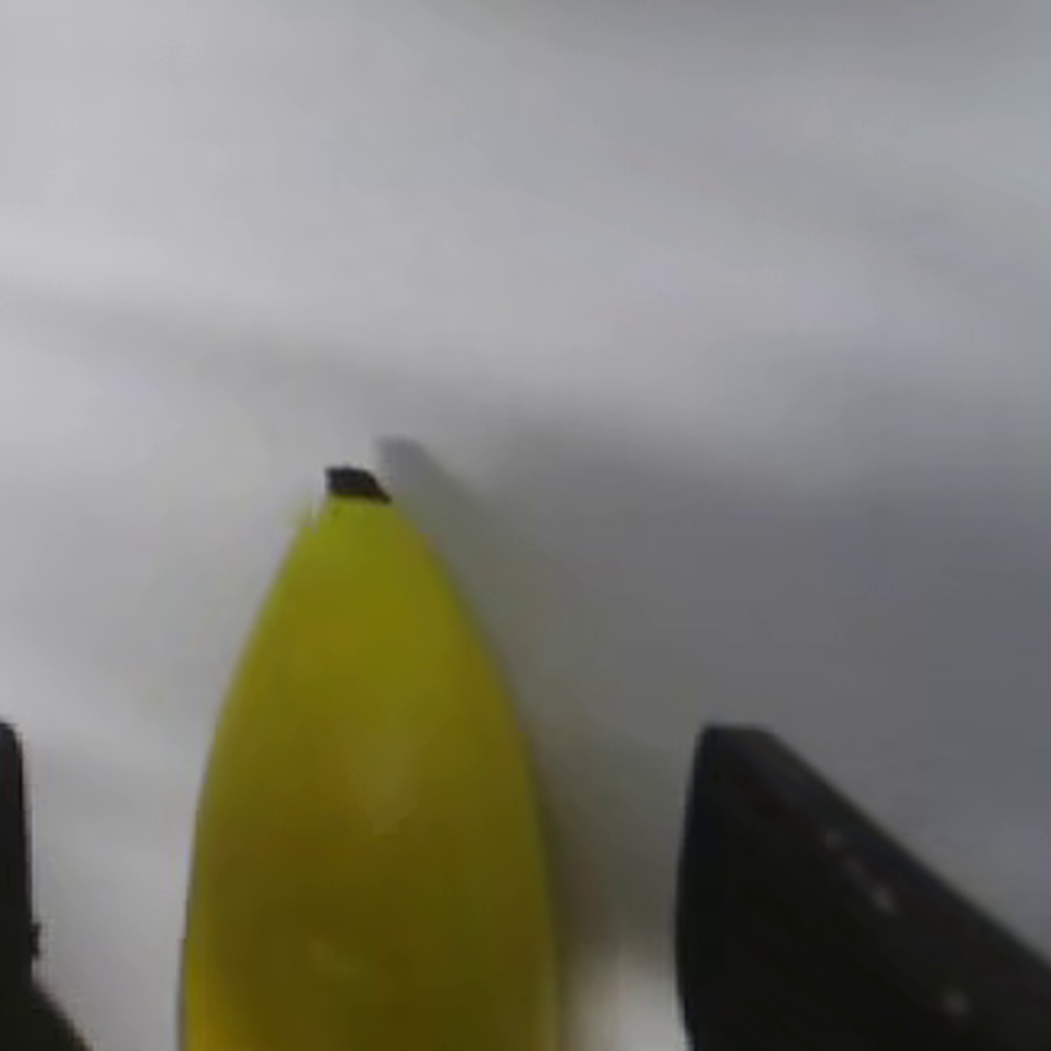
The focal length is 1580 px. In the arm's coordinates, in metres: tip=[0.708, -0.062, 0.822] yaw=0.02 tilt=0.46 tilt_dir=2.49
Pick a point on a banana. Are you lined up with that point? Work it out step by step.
Banana: at (374, 911)
Going straight down, the gripper lands at: (402, 830)
Offset right in the picture ~ -0.001 m
Offset up in the picture ~ -0.006 m
Picture right, in the arm's axes = (cos(yaw), sin(yaw)) = (cos(0.02), sin(0.02)) = (1.000, 0.020)
Picture up, in the arm's axes = (-sin(yaw), cos(yaw)) = (-0.020, 1.000)
Move = offset right * picture right + offset up * picture up = -0.001 * (1.000, 0.020) + (-0.006) * (-0.020, 1.000) = (-0.001, -0.006) m
Goal = tip + move = (0.708, -0.062) + (-0.001, -0.006) = (0.707, -0.068) m
Length of the move = sqrt((-0.001)**2 + (-0.006)**2) = 0.006 m
Lined up (within 0.02 m)? 0.006 < 0.02, so yes
